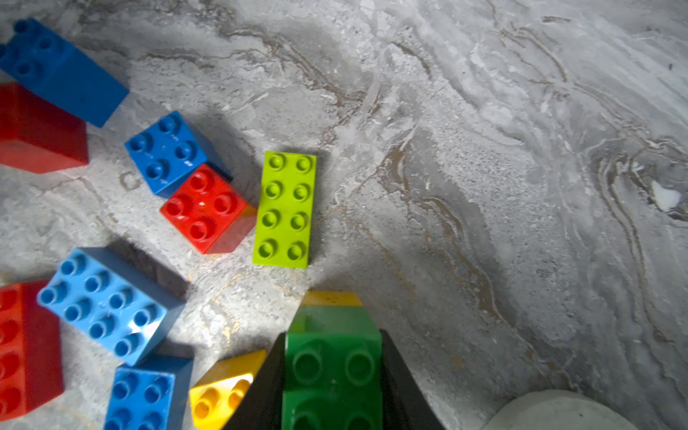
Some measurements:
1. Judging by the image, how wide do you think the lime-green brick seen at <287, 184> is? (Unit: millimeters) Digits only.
31
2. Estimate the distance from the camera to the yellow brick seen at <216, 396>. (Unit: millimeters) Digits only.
120
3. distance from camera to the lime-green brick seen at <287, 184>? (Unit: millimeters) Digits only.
145
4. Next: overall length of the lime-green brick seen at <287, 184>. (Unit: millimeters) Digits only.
63
